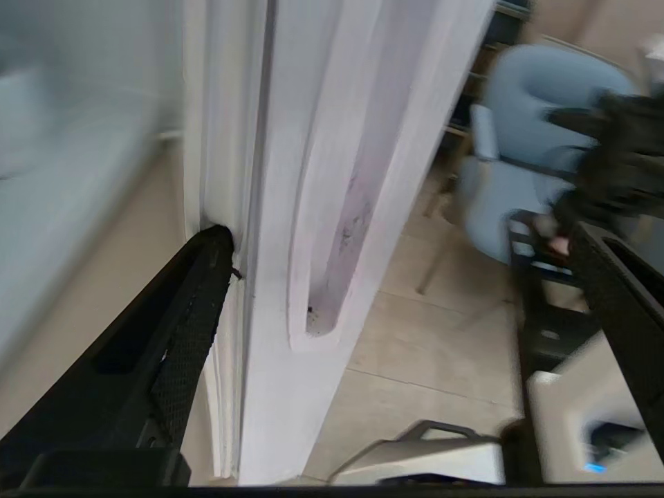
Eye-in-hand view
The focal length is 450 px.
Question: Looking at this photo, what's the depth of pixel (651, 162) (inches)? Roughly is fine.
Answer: I'd say 21 inches.

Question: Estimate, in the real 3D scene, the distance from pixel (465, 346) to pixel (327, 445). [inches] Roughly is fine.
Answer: The distance is about 24 inches.

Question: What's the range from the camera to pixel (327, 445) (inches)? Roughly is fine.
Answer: That's 47 inches.

